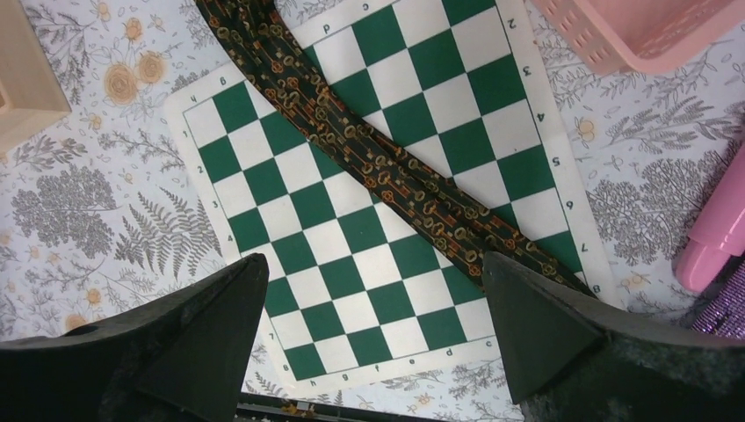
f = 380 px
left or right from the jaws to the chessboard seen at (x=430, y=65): Right
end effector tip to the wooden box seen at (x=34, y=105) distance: 42 centimetres
